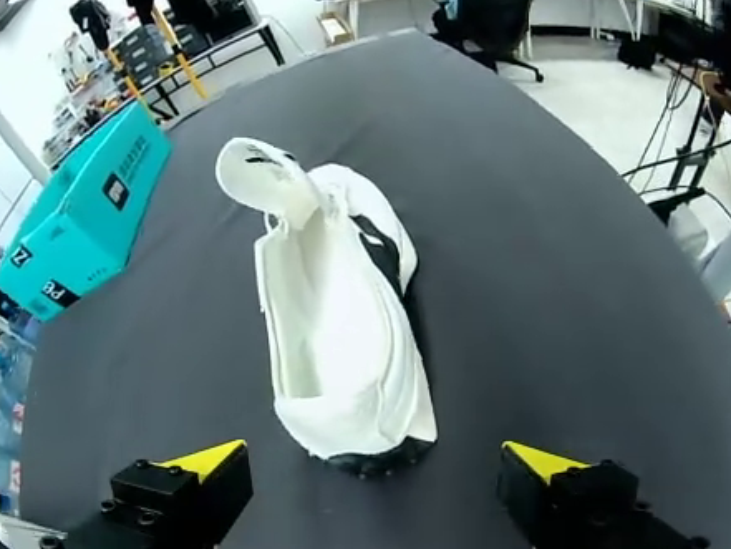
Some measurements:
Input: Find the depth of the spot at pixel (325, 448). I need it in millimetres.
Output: about 159mm
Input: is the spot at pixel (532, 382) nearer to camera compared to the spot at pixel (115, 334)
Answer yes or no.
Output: yes
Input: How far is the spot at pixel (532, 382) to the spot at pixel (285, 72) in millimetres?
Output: about 903mm
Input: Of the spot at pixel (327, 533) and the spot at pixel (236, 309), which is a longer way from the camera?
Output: the spot at pixel (236, 309)
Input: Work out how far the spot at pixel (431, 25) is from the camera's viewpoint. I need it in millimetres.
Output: about 2153mm
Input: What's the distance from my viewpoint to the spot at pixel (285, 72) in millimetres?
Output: about 798mm
